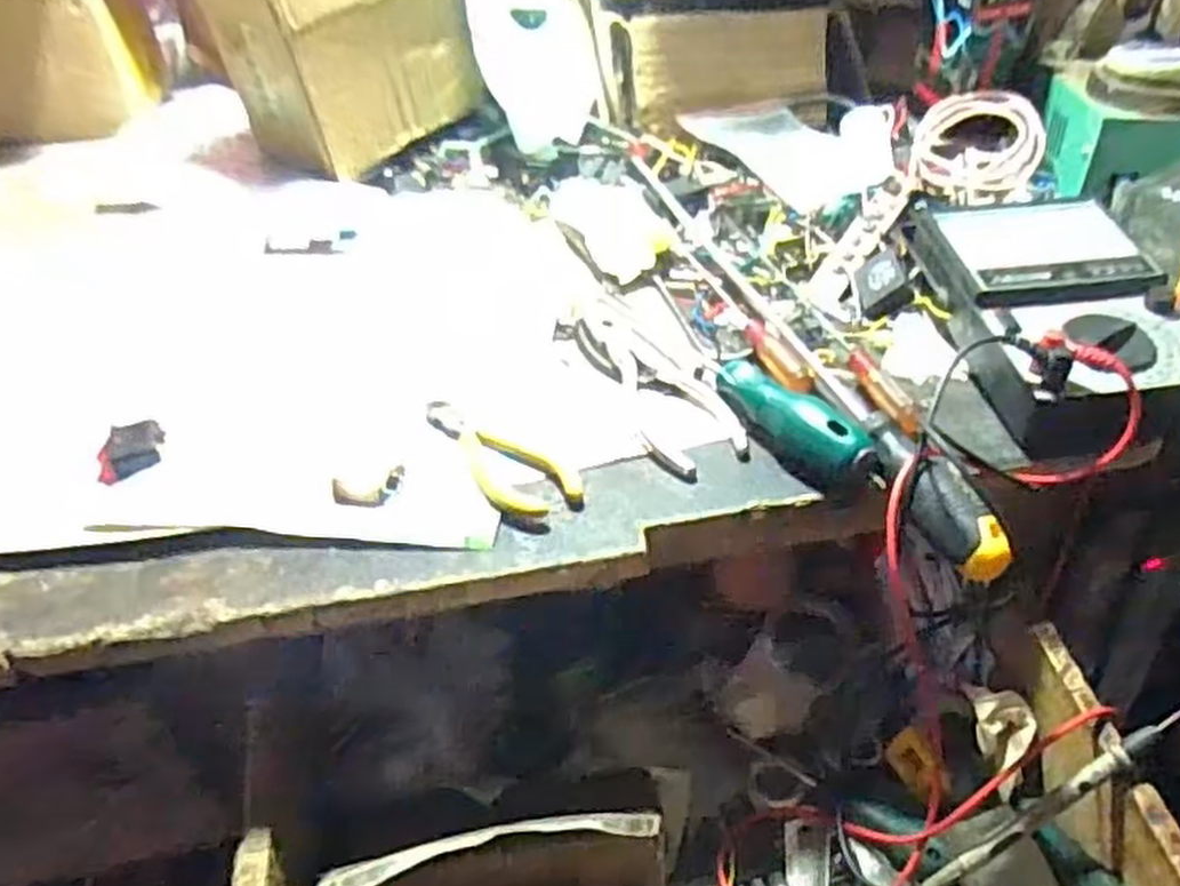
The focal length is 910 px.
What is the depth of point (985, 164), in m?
0.615
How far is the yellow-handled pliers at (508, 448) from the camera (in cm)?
42.5
